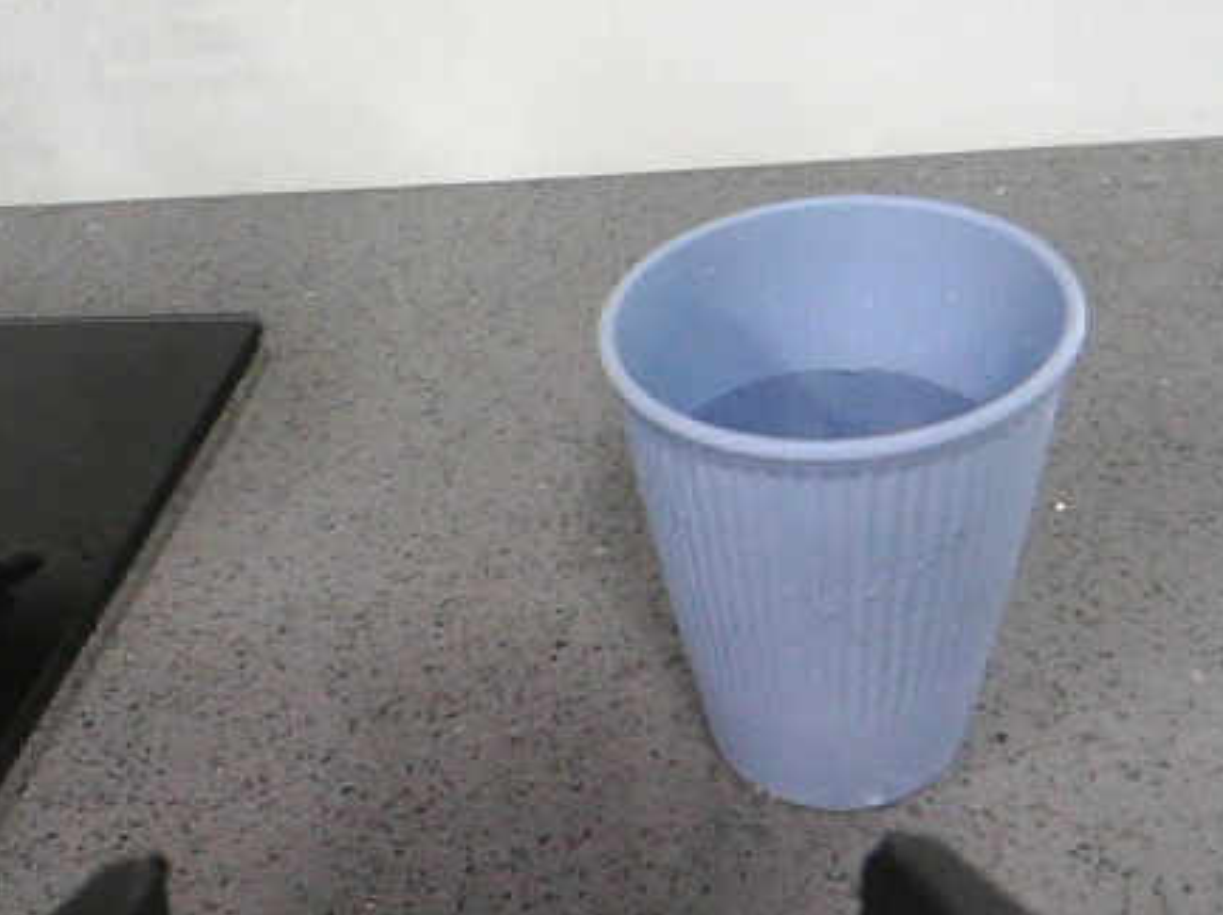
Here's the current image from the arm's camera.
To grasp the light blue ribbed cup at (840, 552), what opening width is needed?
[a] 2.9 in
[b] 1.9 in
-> [a]
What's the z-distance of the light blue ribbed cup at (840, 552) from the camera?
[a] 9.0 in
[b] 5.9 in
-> [a]
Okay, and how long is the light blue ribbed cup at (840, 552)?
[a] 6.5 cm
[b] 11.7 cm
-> [b]
